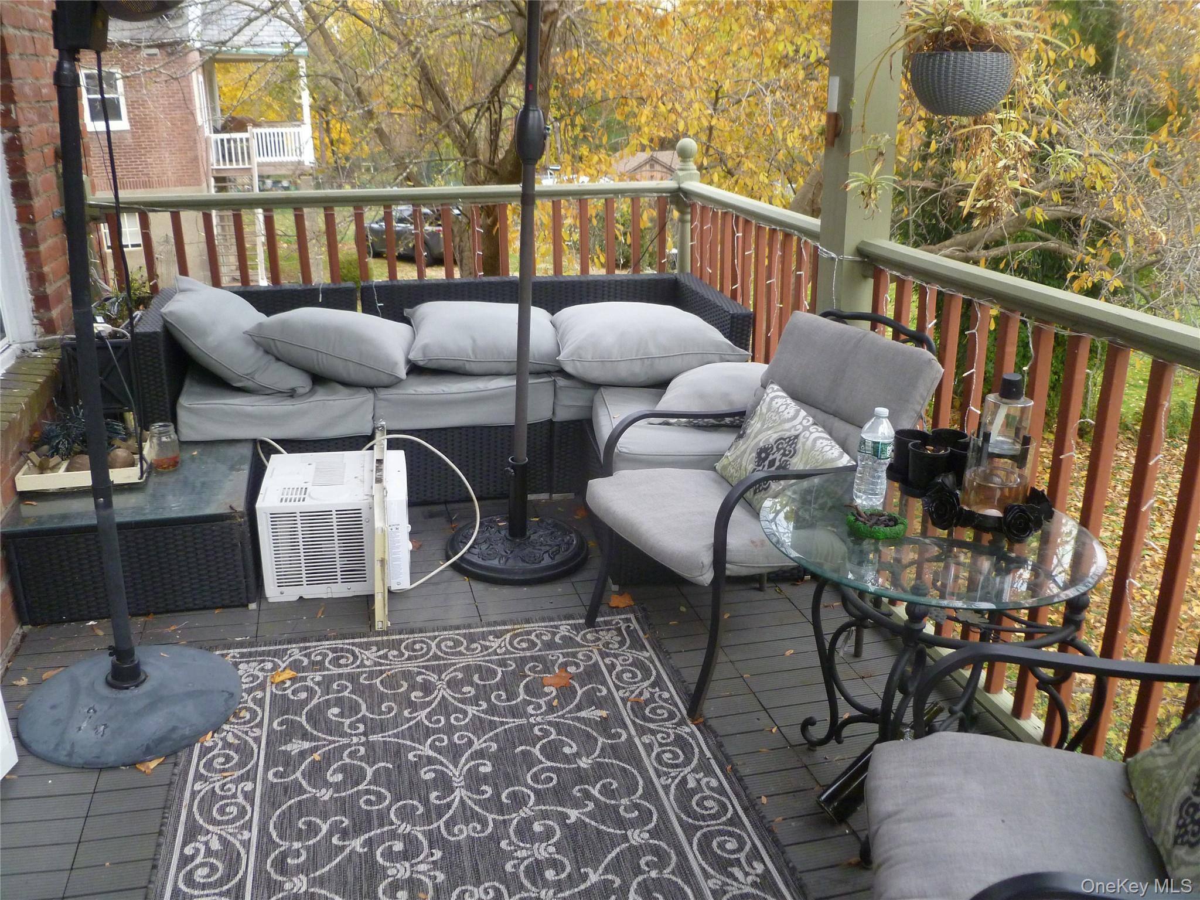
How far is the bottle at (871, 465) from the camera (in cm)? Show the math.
Edge pixels: (883, 407), (866, 510)
Actual size: about 21.5 cm
Size in the image = sqrt((883 - 866)^2 + (510 - 407)^2) = 104 px
Focal length: about 970 px
Depth = focal length * actual size / size in the image = 970 * 21.5 / 104 = 200.5 cm
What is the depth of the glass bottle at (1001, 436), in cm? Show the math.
Edge pixels: (1015, 373), (991, 515)
Actual size: about 29.3 cm
Size in the image = sqrt((1015 - 991)^2 + (515 - 373)^2) = 144 px
Depth = focal length * actual size / size in the image = 970 * 29.3 / 144 = 197.4 cm
